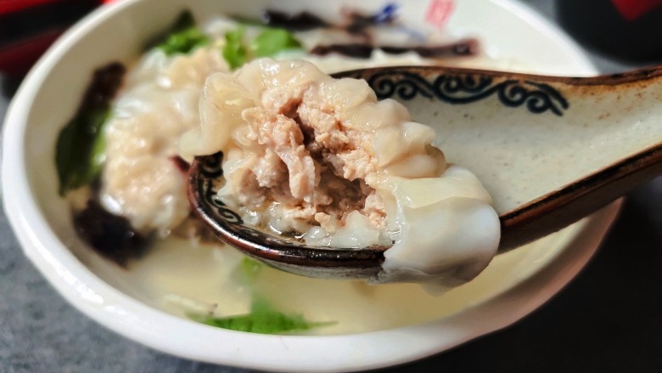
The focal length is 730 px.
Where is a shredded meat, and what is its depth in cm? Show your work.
Location: (308, 161)
Edges: (250, 108), (383, 227)
Size in pixels = sqrt((383 - 250)^2 + (227 - 108)^2) = 178 px
Physical size: about 3.1 cm
Depth = focal length * physical size / size in pixels = 730 * 3.1 / 178 = 12.7 cm
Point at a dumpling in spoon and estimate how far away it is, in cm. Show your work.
Location: (343, 171)
Edges: (203, 94), (493, 252)
Size in pixels = sqrt((493 - 203)^2 + (252 - 94)^2) = 330 px
Physical size: about 5.6 cm
Depth = focal length * physical size / size in pixels = 730 * 5.6 / 330 = 12.4 cm
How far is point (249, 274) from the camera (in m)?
0.15
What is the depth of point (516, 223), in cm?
11.8
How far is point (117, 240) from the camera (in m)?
0.15
